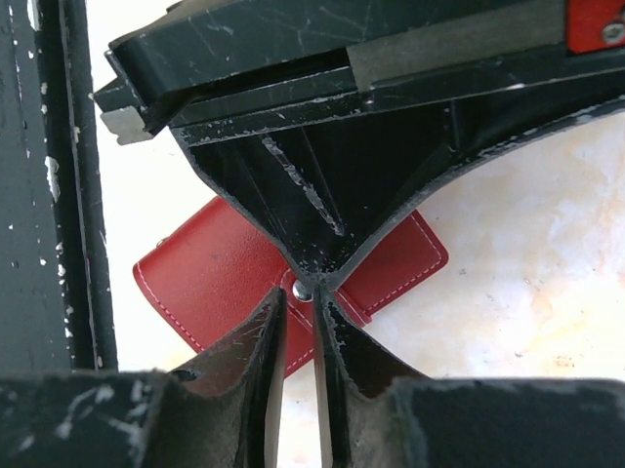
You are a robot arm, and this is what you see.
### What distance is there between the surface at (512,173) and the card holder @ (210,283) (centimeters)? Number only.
13.1

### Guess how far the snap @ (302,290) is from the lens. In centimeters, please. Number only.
15.9

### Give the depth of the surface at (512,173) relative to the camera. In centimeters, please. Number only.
17.5

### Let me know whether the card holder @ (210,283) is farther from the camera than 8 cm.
yep

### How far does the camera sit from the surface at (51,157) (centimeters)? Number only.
17.2

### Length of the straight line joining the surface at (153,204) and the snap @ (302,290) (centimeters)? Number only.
7.4

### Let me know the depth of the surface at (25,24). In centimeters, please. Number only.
16.0

